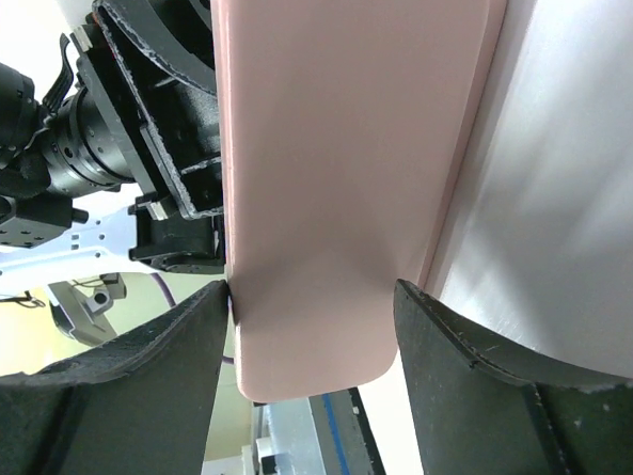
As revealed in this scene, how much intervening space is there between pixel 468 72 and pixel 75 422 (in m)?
0.124

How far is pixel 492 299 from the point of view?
0.446 ft

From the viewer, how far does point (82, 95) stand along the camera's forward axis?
0.220 m

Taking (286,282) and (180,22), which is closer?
(286,282)

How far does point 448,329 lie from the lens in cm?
9.5

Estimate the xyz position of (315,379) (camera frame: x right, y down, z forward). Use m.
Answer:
(0.000, 0.060, 0.177)

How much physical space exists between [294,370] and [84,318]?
777 millimetres

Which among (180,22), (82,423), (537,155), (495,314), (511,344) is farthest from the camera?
(180,22)

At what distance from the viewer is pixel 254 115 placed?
111mm

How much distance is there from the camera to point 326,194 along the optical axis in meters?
0.129

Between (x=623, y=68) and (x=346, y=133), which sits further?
(x=346, y=133)

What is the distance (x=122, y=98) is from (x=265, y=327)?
127 millimetres

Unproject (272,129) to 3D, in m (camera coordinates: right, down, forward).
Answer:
(-0.012, -0.029, 0.114)

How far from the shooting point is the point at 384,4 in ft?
0.339

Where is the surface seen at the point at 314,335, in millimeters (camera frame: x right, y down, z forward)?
(-1, 38, 162)

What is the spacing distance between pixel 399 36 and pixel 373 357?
124mm

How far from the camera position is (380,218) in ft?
0.456

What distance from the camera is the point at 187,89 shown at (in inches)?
7.39

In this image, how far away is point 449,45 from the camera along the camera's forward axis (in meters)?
0.114

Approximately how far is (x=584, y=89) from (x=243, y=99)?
83mm

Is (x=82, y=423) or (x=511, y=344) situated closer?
(x=82, y=423)

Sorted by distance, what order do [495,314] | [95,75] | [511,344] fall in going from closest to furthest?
[511,344], [495,314], [95,75]

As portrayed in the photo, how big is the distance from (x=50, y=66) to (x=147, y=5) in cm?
50.7
